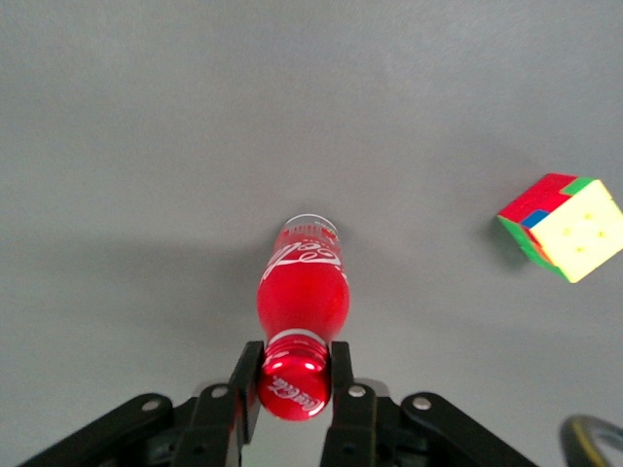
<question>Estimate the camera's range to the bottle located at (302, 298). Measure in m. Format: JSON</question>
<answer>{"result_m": 0.186}</answer>
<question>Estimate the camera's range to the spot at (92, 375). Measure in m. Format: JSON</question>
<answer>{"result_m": 0.353}</answer>
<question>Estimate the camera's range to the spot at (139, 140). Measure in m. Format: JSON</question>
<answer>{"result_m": 0.302}</answer>
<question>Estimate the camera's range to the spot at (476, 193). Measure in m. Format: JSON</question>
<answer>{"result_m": 0.317}</answer>
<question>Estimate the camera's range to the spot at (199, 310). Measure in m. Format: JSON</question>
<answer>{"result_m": 0.339}</answer>
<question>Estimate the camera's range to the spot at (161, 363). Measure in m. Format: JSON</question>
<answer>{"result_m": 0.351}</answer>
